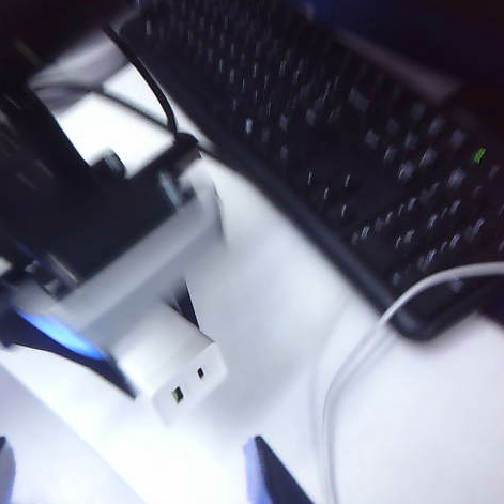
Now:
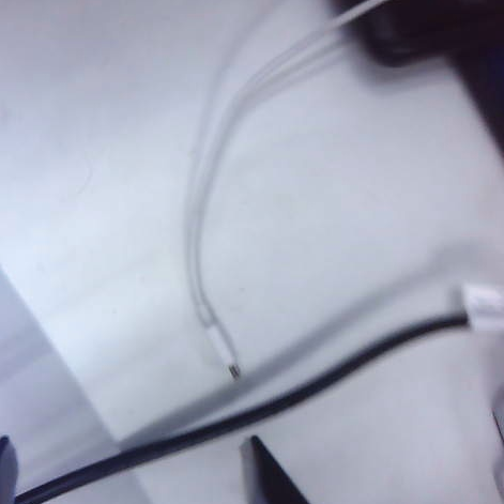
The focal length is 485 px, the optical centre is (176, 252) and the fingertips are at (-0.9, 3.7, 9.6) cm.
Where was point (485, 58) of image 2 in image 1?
out of view
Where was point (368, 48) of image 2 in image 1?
[404, 336]
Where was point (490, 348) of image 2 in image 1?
out of view
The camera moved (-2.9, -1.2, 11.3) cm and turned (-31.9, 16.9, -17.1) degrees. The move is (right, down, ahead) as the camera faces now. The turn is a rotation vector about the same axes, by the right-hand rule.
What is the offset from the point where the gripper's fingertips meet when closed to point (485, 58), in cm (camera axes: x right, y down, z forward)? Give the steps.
In image 1: out of view, so can't triangulate
Depth by eye ≈ 23.9 cm
Right of the camera = (x - centre x) * depth / focal length = (485 - 176) * 23.9 / 485 = 15.2 cm
Down from the camera = (y - centre y) * depth / focal length = (58 - 252) * 23.9 / 485 = -9.6 cm
From the fingertips = (right, down, depth) - fingertips = (15.2, -9.6, 23.9) - (-0.9, 3.7, 9.6) = (16.1, -13.3, 14.3) cm
Between the fingers? no
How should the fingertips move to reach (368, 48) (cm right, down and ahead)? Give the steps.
In image 1: (404, 336)
Lens distortion: small
Without the rotation = (404, 336) rotated by (31.9, -16.9, 17.1) degrees = (257, 104)
Shift in x = 257 - 368 = -111 px
Pixels from centre = 257 - 176 = 81 px
Depth = (focal length * move right - pixels from centre * move ahead) / shift = (485 * (-2.9) - 81 * 11.3) / (-111) = (-1406.5 - 915.3) / (-111) = -2321.8 / (-111) = 20.9 cm
Right of the camera = (x - centre x) * depth / focal length = (368 - 176) * 20.9 / 485 = 8.3 cm
Down from the camera = (y - centre y) * depth / focal length = (48 - 252) * 20.9 / 485 = -8.8 cm
From the fingertips = (right, down, depth) - fingertips = (8.3, -8.8, 20.9) - (-0.9, 3.7, 9.6) = (9.2, -12.5, 11.3) cm
Between the fingers? no
